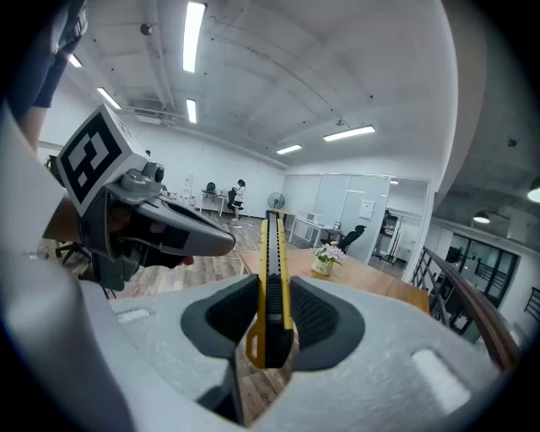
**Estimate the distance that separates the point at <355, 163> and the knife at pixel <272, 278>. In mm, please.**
4365 millimeters

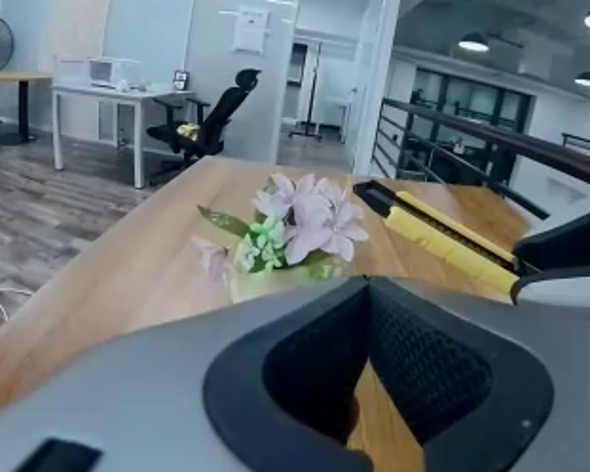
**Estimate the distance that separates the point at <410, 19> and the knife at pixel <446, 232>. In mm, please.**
5454 millimeters

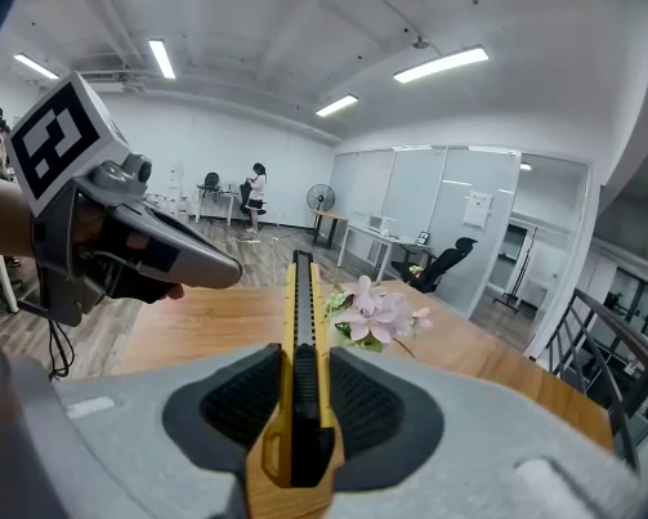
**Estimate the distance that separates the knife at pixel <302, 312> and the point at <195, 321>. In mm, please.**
382 millimeters

